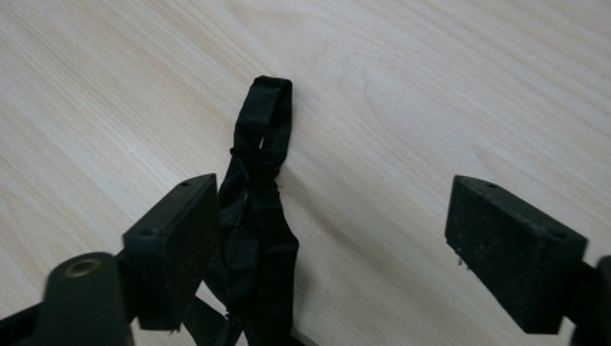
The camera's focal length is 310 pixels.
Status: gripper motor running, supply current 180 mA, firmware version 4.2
**Report the point-to-point distance between the spot at (507, 227) and the black strap seen at (258, 216). I need it in centimetres. Leave out the unit.**
9.2

**From where the camera sits, does the spot at (507, 227) lie nearer than the spot at (503, 326)? Yes or no?**
Yes

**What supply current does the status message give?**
180 mA

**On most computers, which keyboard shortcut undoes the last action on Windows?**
Ctrl+Z

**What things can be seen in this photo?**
A knotted black fabric strap with a loop at its end, and the two fingers of a gripper.

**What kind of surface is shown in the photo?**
It is a pale surface with a wood-grain look.

**What is the depth value of the black strap seen at (258, 216) in centimetres? Leave out the unit.**
13.5

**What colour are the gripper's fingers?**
Black

